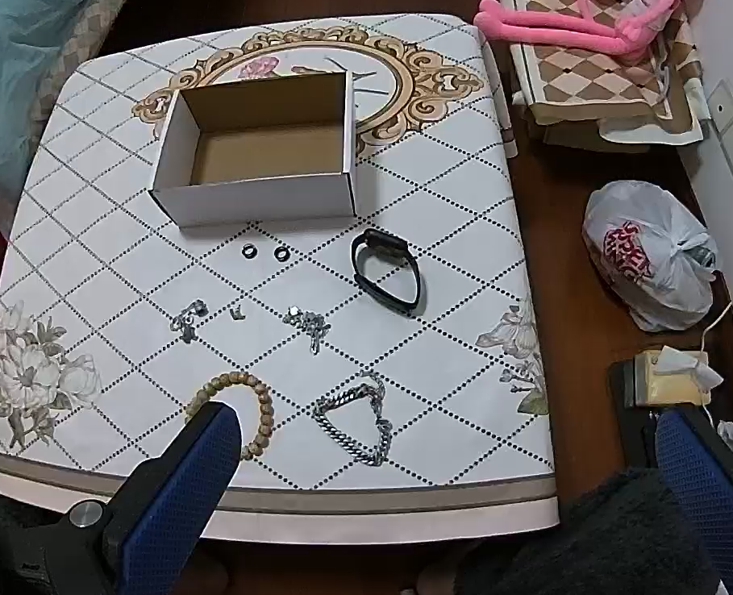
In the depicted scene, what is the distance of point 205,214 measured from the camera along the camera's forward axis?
444mm

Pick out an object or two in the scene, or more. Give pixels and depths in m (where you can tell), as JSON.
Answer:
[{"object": "open cardboard box", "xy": [260, 199], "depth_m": 0.425}, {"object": "tissue pack", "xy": [668, 372], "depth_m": 0.708}, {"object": "patterned table", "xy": [73, 248], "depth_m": 0.470}, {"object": "silver chain bracelet", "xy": [358, 422]}, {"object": "black wristband", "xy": [386, 270], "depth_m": 0.435}, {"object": "wooden bead bracelet", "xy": [247, 397]}]

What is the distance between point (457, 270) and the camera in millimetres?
430

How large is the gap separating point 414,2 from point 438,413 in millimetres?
1206

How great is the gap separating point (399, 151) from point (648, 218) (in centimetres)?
52.6

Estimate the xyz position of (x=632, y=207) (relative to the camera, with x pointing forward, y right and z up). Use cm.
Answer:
(78.0, 46.8, 15.7)

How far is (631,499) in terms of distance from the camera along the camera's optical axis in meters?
0.348

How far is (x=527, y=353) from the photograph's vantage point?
1.310 ft

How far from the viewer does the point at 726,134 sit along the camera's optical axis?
0.686m

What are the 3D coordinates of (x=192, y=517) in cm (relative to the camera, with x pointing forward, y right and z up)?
(8.9, -3.6, -4.4)

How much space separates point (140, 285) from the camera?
1.473ft

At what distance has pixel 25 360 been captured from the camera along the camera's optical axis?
0.431 m

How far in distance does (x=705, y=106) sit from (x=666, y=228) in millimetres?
263

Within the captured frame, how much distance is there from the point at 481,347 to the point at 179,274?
0.284 meters

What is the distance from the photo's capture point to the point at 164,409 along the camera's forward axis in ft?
1.336

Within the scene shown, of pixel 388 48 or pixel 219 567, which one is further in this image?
pixel 219 567

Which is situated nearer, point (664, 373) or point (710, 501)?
point (710, 501)

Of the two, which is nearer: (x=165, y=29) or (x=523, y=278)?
(x=523, y=278)
